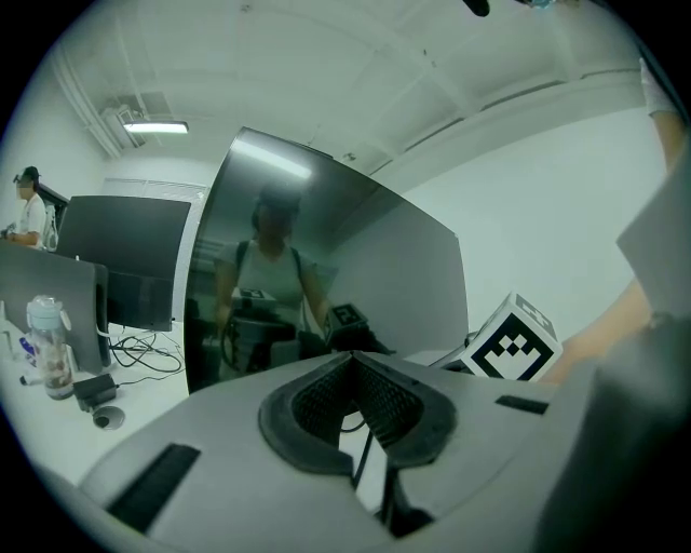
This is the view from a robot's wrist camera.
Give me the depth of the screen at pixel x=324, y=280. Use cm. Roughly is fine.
about 19 centimetres
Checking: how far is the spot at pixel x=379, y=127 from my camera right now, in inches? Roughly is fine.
about 85 inches
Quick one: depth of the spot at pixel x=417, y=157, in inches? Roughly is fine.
about 92 inches
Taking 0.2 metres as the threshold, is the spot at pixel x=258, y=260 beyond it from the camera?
nope
